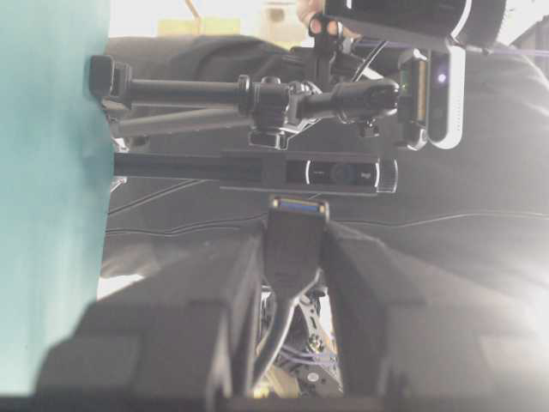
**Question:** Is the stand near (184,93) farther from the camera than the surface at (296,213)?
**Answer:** yes

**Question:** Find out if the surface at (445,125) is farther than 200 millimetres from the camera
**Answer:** yes

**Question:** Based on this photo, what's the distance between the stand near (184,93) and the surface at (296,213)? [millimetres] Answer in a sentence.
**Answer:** The surface at (296,213) lies at a distance from the stand near (184,93) of about 399 millimetres.

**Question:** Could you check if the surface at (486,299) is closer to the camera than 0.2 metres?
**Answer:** yes

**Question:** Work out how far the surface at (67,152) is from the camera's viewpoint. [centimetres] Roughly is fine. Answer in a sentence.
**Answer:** The camera is separated from the surface at (67,152) by 44 centimetres.

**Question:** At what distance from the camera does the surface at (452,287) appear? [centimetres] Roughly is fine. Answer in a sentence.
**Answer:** The range from the camera to the surface at (452,287) is 9 centimetres.

